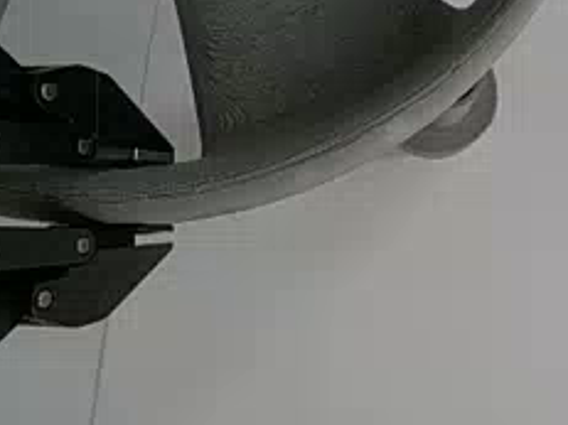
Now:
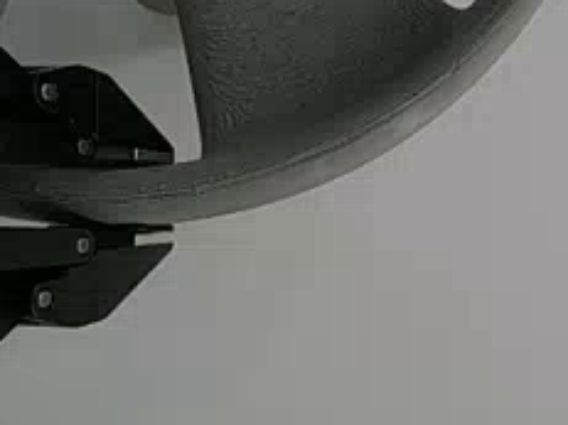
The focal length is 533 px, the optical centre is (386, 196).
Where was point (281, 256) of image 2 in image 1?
[464, 354]
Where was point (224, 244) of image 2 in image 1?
[413, 339]
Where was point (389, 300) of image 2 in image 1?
[560, 402]
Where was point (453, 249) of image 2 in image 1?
out of view
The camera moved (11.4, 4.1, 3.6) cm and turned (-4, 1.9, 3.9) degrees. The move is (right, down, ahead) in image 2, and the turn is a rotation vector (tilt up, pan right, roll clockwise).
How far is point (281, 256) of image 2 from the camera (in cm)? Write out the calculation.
Same point in image 1: (464, 354)
Lens distortion: small
With the camera's turn undone = (464, 354) rotated by (4, -1.9, -3.9) degrees = (454, 309)
Shift in x = 454 - 281 = 173 px
Pixels from centre = 454 - 386 = 68 px
Depth = (focal length * move right - pixels from centre * move ahead) / shift = (533 * 11.4 - 68 * 3.6) / 173 = (6076.2 - 244.8) / 173 = 5831.4 / 173 = 33.7 cm
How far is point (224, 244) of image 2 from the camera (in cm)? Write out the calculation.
Same point in image 1: (413, 339)
Lens distortion: small
With the camera's turn undone = (413, 339) rotated by (4, -1.9, -3.9) degrees = (403, 298)
Shift in x = 403 - 224 = 179 px
Pixels from centre = 403 - 386 = 17 px
Depth = (focal length * move right - pixels from centre * move ahead) / shift = (533 * 11.4 - 17 * 3.6) / 179 = (6076.2 - 61.2) / 179 = 6015 / 179 = 33.6 cm
